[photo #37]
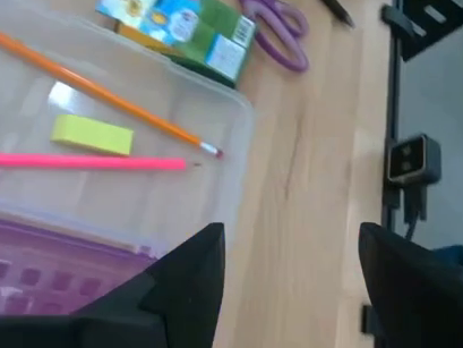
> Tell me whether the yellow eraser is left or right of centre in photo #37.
left
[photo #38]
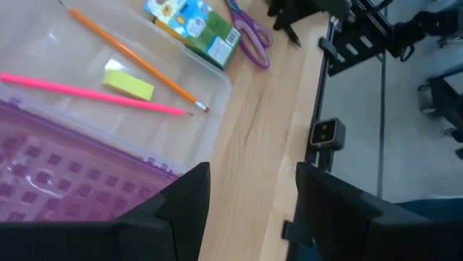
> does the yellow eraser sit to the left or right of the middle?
left
